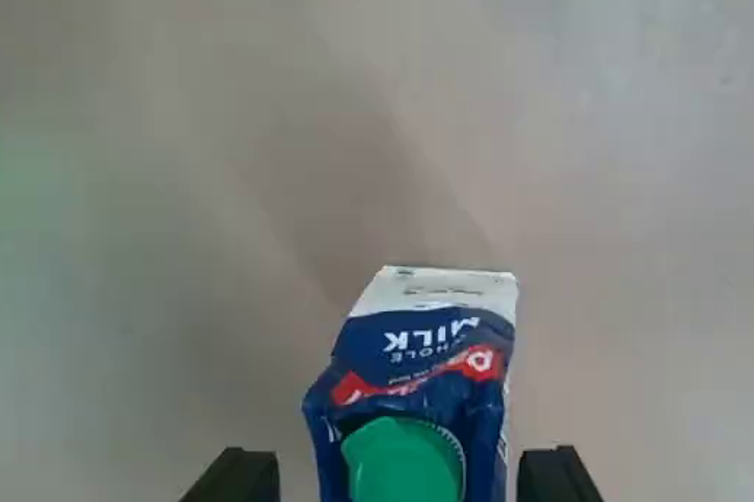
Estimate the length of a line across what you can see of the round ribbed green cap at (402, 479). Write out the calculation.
Physical size: about 3.1 cm
Edges: (350, 479), (463, 479)
Size in pixels = 463 - 350 = 113 px
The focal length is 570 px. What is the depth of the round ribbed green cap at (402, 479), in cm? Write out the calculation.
Distance = focal length * physical size / size in pixels = 570 * 3.1 / 113 = 15.6 cm
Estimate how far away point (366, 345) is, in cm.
19.8
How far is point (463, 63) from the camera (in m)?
0.295
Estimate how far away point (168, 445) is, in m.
0.376
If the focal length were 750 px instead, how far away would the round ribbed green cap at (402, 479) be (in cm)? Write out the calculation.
Distance = focal length * physical size / size in pixels = 750 * 3.1 / 113 = 20.6 cm
